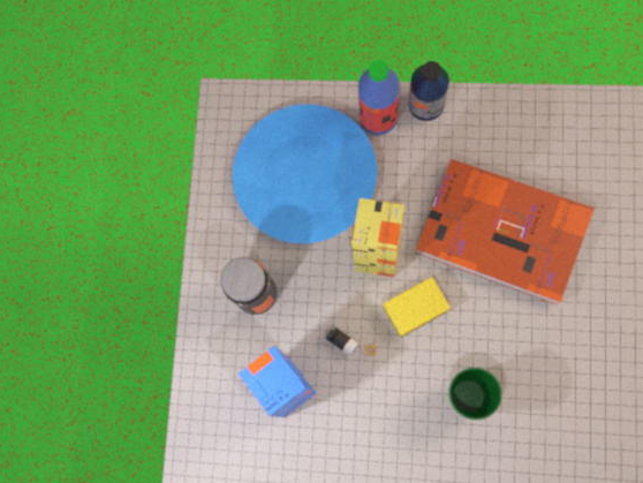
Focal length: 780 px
How far from the bottle located at (378, 98) is the jar located at (249, 286)?
Answer: 0.36 metres.
How far from the surface at (333, 185) is the box located at (377, 236)?
Answer: 0.26 metres.
How far from the sponge located at (416, 307) is the surface at (259, 214)?
Answer: 0.31 metres.
How far from the surface at (182, 181) is the surface at (395, 297)?
Answer: 1.15 metres.
How far from the surface at (388, 96) is the surface at (40, 146)?
Answer: 1.43 metres.
Is the box located at (377, 236) or the surface at (259, 214) the nearer one?
Answer: The box located at (377, 236).
The sponge located at (416, 307): less than 2 metres from camera?
Answer: Yes.
